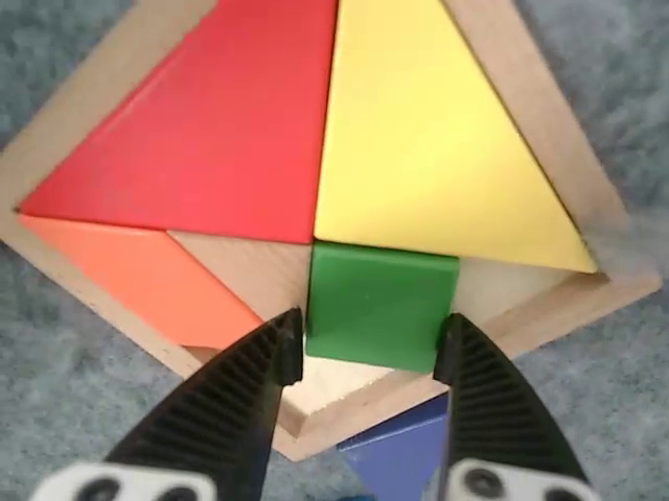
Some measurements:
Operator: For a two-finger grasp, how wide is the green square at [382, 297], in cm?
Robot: 3.5
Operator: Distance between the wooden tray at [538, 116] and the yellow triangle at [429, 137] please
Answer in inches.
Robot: 0.9
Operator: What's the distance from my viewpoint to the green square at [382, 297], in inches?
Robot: 4.6
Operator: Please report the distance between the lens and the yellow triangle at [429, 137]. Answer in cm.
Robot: 10.1
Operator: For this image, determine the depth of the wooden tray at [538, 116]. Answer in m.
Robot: 0.099
